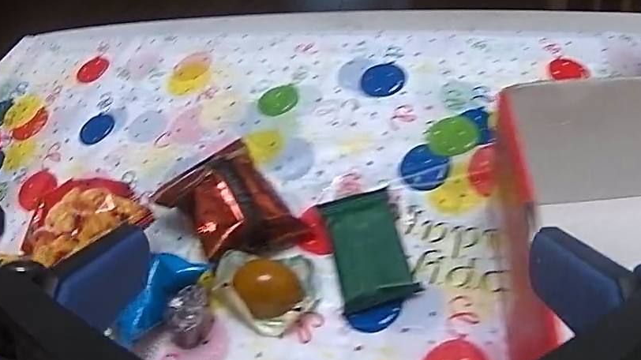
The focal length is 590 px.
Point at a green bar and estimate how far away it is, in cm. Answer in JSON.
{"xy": [370, 251], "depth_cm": 38.7}
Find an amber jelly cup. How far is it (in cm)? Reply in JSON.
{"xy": [266, 285], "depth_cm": 35.5}
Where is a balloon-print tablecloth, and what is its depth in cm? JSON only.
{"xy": [277, 62], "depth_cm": 59.8}
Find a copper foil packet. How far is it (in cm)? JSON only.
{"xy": [232, 197], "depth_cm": 39.7}
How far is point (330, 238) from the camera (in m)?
0.41
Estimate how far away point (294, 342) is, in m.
0.35
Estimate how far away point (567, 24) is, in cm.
60.5
